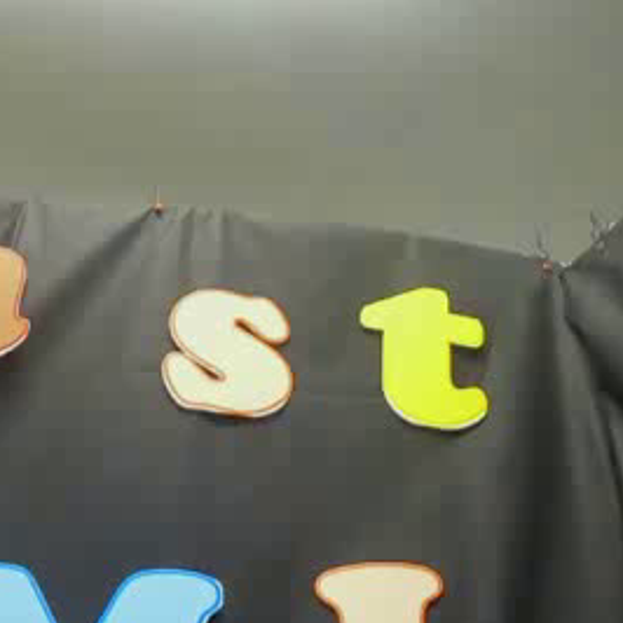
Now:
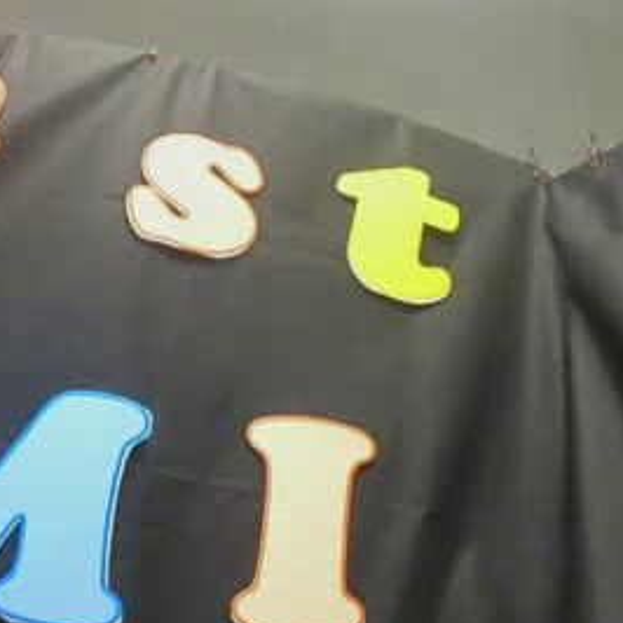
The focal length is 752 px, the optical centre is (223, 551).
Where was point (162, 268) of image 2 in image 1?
[208, 433]
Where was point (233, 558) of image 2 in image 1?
out of view
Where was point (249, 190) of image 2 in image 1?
[277, 340]
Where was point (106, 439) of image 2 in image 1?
[182, 614]
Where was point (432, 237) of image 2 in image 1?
[460, 356]
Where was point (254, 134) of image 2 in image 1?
[271, 279]
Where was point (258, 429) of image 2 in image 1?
[326, 583]
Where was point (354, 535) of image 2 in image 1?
out of view
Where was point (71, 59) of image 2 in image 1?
[81, 225]
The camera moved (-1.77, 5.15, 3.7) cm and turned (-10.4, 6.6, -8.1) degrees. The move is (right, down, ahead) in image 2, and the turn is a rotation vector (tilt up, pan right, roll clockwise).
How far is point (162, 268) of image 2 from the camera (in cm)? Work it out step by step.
Same point in image 1: (208, 433)
Lens distortion: too large to triangulate
Depth ~ 95.8 cm
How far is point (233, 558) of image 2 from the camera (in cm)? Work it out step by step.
Same point in image 1: out of view, so can't triangulate
Depth ~ 93.5 cm
